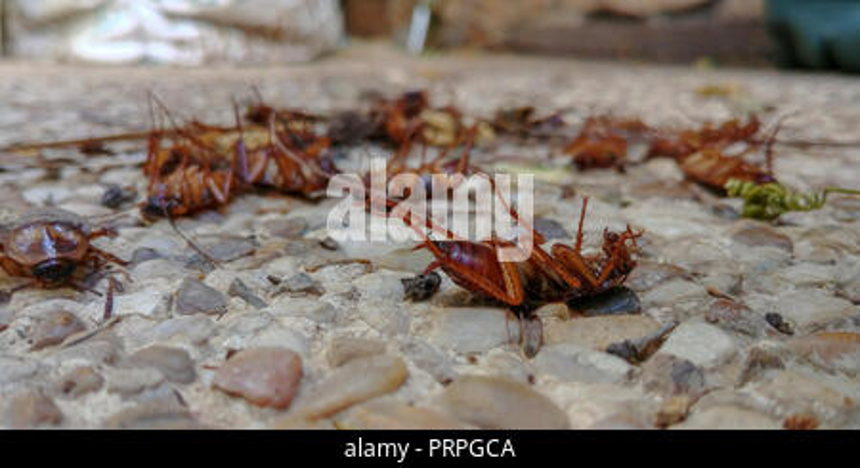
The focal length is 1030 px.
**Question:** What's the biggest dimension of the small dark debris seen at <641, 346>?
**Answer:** 0.011 m

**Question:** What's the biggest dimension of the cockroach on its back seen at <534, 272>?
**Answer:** 0.034 m

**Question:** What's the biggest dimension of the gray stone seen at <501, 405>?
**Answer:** 0.018 m

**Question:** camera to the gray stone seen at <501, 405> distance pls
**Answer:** 0.143 m

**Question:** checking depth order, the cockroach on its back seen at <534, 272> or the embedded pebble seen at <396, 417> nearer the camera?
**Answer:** the embedded pebble

